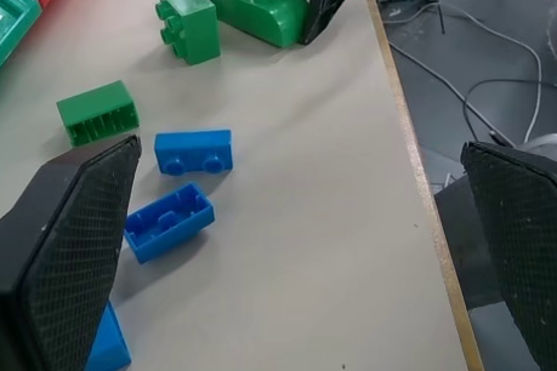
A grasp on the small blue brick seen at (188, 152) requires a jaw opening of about 1.7 centimeters.
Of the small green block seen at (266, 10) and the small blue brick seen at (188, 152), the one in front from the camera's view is the small blue brick.
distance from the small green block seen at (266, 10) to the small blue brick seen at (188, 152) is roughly 10.2 centimeters
